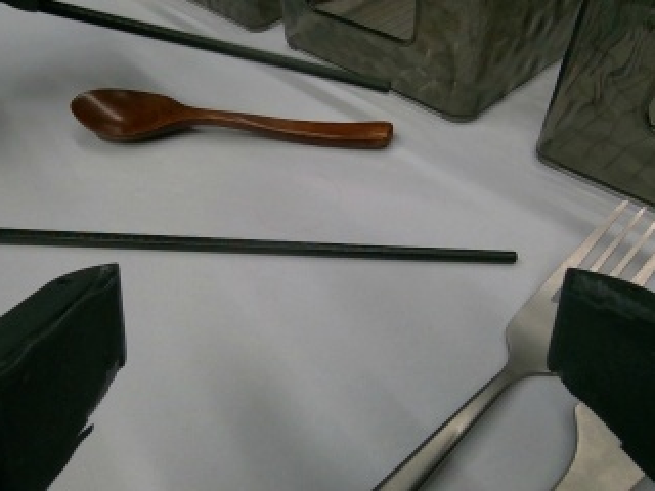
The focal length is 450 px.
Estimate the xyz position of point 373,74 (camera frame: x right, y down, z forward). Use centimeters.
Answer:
(2.5, -9.6, 25.4)

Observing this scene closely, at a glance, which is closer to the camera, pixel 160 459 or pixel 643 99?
pixel 160 459

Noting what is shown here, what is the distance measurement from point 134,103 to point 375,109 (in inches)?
5.22

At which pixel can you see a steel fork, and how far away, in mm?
(533,330), 151 mm

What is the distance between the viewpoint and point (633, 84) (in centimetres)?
16.2

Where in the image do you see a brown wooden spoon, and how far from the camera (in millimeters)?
[226,117], 234 millimeters

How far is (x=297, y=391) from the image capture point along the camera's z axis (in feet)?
0.468

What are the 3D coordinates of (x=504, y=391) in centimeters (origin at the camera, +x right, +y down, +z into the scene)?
(5.3, 4.4, 13.8)

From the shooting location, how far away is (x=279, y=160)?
0.221 m

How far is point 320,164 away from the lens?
0.709 feet

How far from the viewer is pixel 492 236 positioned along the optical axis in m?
0.178

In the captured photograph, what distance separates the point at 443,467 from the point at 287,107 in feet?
0.646

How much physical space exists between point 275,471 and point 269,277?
7.1 cm

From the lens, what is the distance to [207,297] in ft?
0.557

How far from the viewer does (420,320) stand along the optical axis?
0.157m

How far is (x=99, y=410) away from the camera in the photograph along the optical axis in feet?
0.467

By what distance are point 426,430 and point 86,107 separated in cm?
23.4

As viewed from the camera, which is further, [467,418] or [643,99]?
[643,99]

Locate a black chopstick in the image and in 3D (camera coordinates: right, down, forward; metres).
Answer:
[213,41], at (-0.082, -0.146, 0.311)
